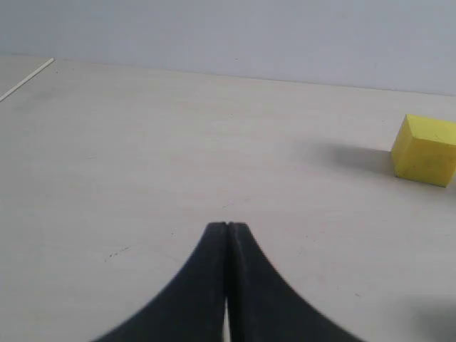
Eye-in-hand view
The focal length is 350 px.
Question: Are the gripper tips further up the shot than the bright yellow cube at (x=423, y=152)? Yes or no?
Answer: No.

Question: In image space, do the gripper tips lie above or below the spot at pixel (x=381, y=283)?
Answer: Above.

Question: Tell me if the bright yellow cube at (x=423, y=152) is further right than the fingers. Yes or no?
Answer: Yes.

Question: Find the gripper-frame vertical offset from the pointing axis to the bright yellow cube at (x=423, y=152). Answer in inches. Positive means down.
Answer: 2.8

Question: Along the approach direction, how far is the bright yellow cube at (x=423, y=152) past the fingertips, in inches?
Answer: 11.5

